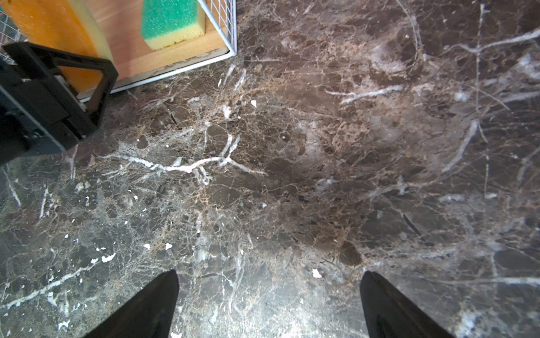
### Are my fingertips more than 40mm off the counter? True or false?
true

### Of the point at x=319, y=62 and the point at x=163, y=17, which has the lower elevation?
the point at x=319, y=62

